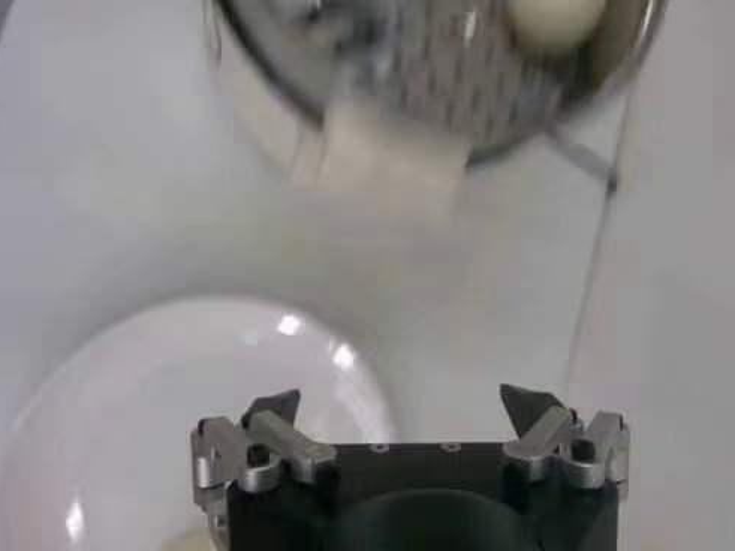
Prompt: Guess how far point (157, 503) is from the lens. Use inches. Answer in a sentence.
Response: From the lens, point (157, 503) is about 15.9 in away.

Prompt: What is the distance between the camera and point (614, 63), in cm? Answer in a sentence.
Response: From the viewpoint of this photo, point (614, 63) is 32.1 cm away.

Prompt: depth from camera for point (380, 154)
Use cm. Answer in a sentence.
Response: In camera coordinates, point (380, 154) has a depth of 27.0 cm.

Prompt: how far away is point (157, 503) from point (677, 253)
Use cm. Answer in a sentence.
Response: The 3D distance between point (677, 253) and point (157, 503) comes to 53.1 cm.

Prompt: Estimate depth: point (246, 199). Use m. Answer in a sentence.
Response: The distance from the camera to point (246, 199) is 0.440 m.

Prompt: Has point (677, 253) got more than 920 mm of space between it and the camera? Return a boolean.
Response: False

